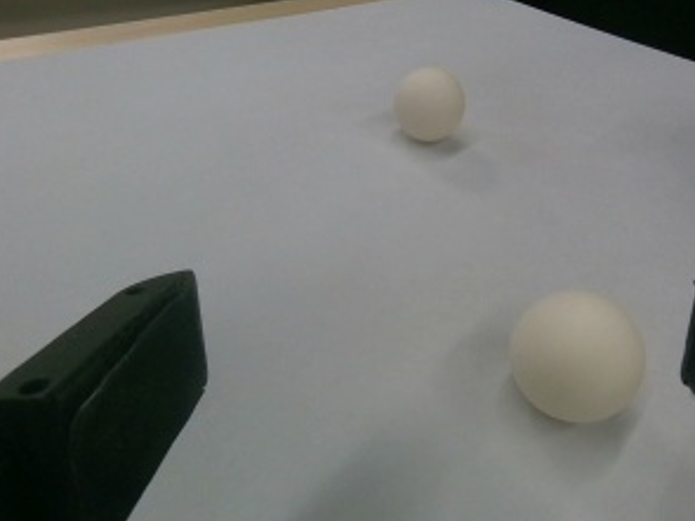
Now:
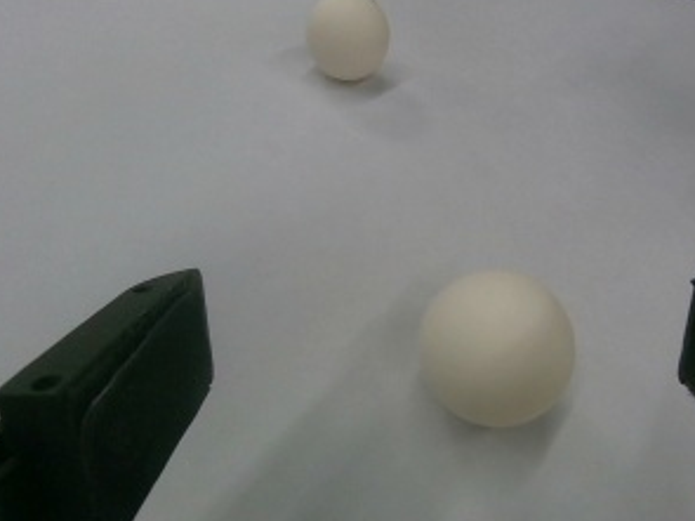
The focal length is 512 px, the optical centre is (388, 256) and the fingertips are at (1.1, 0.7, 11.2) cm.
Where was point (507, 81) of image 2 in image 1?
[568, 144]
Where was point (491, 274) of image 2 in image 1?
[572, 293]
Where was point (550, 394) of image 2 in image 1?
[625, 393]
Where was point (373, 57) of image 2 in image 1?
[450, 122]
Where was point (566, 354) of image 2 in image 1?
[638, 363]
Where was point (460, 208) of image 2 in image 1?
[531, 249]
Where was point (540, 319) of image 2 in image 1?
[617, 329]
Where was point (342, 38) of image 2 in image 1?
[424, 106]
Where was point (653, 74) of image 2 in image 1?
out of view
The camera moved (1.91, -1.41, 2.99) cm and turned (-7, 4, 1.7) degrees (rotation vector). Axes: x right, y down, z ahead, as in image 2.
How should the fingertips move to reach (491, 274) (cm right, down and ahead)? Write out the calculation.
Match in image 1: (572, 293)
Lens distortion: small
Corrected for the turn = (572, 293) rotated by (7, -4, -1.7) degrees = (532, 225)
Shift in y = 225 − 274 = -49 px
Pixels from centre = 225 − 256 = -31 px
Depth = (focal length × move down − pixels from centre × move ahead) ÷ shift = (512 × (-1.41) − (-31) × 2.99) ÷ (-49) = (-721.92 − (-92.69)) ÷ (-49) = -629.23 ÷ (-49) = 12.8 cm
Right of the camera = (x − centre x) × depth ÷ focal length = (491 − 388) × 12.8 ÷ 512 = 2.6 cm
Down from the camera = (y − centre y) × depth ÷ focal length = (274 − 256) × 12.8 ÷ 512 = 0.5 cm
Offset = (right, down, depth) − fingertips = (2.6, 0.5, 12.8) − (1.1, 0.7, 11.2) = (1.5, -0.2, 1.6) cm
Would closing now pinch that exact spot? no
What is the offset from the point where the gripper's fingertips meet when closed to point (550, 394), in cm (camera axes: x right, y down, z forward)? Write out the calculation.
Match in image 1: (625, 393)
Lens distortion: small
Corrected for the turn = (625, 393) rotated by (7, -4, -1.7) degrees = (581, 319)
Shift in y = 319 − 394 = -75 px
Pixels from centre = 319 − 256 = 63 px
Depth = (focal length × move down − pixels from centre × move ahead) ÷ shift = (512 × (-1.41) − 63 × 2.99) ÷ (-75) = (-721.92 − 188.37) ÷ (-75) = -910.29 ÷ (-75) = 12.1 cm
Right of the camera = (x − centre x) × depth ÷ focal length = (550 − 388) × 12.1 ÷ 512 = 3.8 cm
Down from the camera = (y − centre y) × depth ÷ focal length = (394 − 256) × 12.1 ÷ 512 = 3.3 cm
Offset = (right, down, depth) − fingertips = (3.8, 3.3, 12.1) − (1.1, 0.7, 11.2) = (2.7, 2.6, 0.9) cm
Would closing now pinch that exact spot? no
